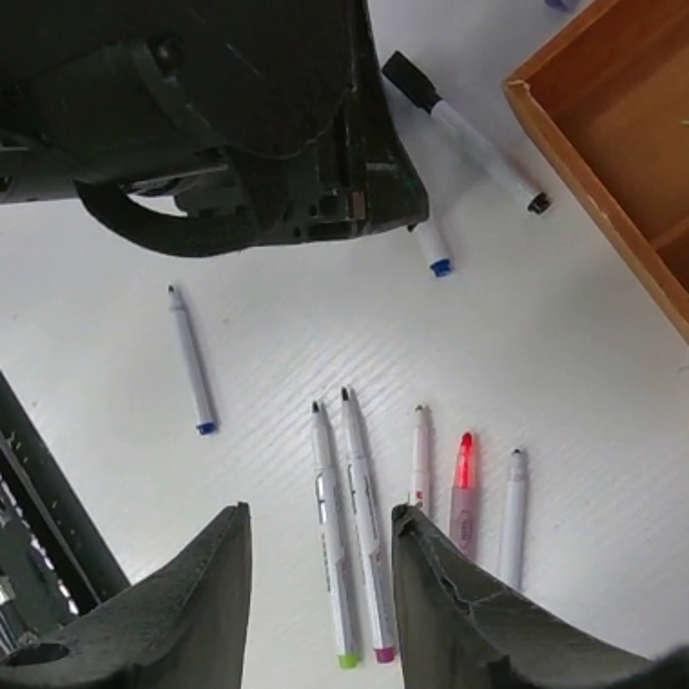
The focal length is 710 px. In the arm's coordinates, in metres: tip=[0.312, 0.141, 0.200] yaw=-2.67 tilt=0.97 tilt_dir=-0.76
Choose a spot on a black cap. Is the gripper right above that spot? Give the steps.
Black cap: at (399, 71)
Spot straight below the gripper: (503, 474)
Gap right in the picture ≈ -0.045 m
Gap up in the picture ≈ 0.188 m
Picture right, in the arm's axes = (cos(yaw), sin(yaw)) = (cos(-2.67), sin(-2.67)) = (-0.891, -0.454)
Picture up, in the arm's axes = (-sin(yaw), cos(yaw)) = (0.454, -0.891)
Move = gap right × picture right + gap up × picture up = -0.045 × (-0.891, -0.454) + 0.188 × (0.454, -0.891) = (0.125, -0.147) m
Goal = tip + move = (0.312, 0.141) + (0.125, -0.147) = (0.437, -0.006) m
Length of the move = √(0.125² + (-0.147)²) = 0.193 m
Lined up (within 0.02 m)? 0.193 ≥ 0.02, so no
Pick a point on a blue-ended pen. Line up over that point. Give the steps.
Blue-ended pen: at (207, 421)
Spot straight below the gripper: (503, 474)
Gap right in the picture ≈ -0.159 m
Gap up in the picture ≈ 0.026 m
Picture right, in the arm's axes = (cos(yaw), sin(yaw)) = (cos(-2.67), sin(-2.67)) = (-0.891, -0.454)
Picture up, in the arm's axes = (-sin(yaw), cos(yaw)) = (0.454, -0.891)
Move = gap right × picture right + gap up × picture up = -0.159 × (-0.891, -0.454) + 0.026 × (0.454, -0.891) = (0.153, 0.049) m
Goal = tip + move = (0.312, 0.141) + (0.153, 0.049) = (0.465, 0.190) m
Length of the move = √(0.153² + 0.049²) = 0.161 m
Lined up to begin with (within 0.02 m)? 0.161 ≥ 0.02, so no
